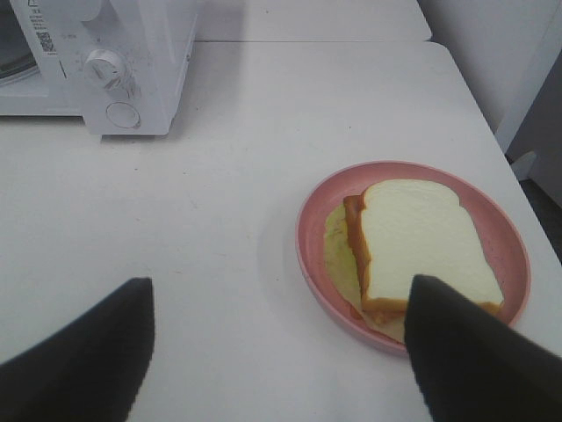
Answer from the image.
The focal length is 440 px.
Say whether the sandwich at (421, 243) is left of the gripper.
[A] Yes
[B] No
[B] No
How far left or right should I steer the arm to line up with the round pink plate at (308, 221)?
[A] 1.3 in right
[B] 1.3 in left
[A] 1.3 in right
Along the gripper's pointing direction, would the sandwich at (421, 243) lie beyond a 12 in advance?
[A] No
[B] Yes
[A] No
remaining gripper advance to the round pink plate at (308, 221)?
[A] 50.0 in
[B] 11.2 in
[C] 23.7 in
[B] 11.2 in
